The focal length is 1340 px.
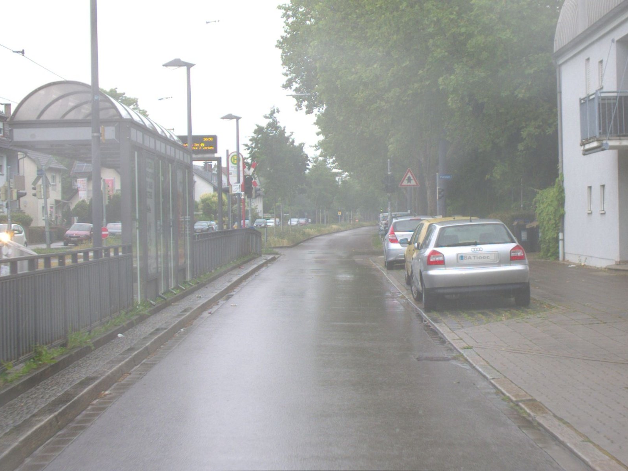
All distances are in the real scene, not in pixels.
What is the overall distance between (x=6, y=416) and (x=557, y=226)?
3112 centimetres

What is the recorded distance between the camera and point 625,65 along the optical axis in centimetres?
3039

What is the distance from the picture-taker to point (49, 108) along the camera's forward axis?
807 inches

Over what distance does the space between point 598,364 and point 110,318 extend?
534cm

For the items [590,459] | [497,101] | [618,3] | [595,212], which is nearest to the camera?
[590,459]

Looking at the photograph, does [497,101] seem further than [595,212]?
Yes

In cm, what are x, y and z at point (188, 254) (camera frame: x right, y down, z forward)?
(-218, 32, 2335)

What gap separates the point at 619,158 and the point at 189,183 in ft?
39.6

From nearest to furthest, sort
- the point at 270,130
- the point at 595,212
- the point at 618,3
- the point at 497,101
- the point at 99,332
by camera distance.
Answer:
the point at 99,332
the point at 618,3
the point at 595,212
the point at 497,101
the point at 270,130

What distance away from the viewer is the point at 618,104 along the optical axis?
28053 mm

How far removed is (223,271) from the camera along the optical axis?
3023 centimetres

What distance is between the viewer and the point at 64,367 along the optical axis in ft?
39.0

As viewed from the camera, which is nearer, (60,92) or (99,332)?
(99,332)

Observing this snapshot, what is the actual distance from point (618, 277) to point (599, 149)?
3.06 meters

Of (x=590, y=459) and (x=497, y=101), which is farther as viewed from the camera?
(x=497, y=101)

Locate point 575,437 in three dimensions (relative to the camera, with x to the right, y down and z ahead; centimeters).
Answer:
(185, 143, 953)

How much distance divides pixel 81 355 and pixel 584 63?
25.3 metres

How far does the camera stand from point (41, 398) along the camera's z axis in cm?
1046

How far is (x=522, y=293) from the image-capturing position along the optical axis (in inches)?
831

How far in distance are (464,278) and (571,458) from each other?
39.9ft

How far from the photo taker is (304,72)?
72435 mm

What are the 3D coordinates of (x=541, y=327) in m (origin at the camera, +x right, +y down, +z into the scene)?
(2.99, 1.21, 17.70)

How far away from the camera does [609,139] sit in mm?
28018
